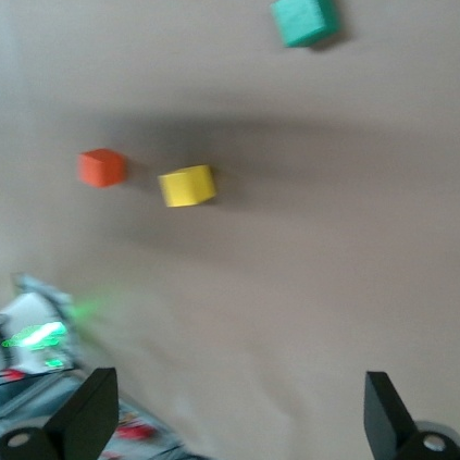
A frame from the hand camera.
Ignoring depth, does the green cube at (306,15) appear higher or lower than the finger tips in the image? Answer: higher
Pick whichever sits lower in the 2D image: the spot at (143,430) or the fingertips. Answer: the spot at (143,430)
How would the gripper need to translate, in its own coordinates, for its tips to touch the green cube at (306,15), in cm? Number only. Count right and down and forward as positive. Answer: (4.8, -24.7, 30.4)
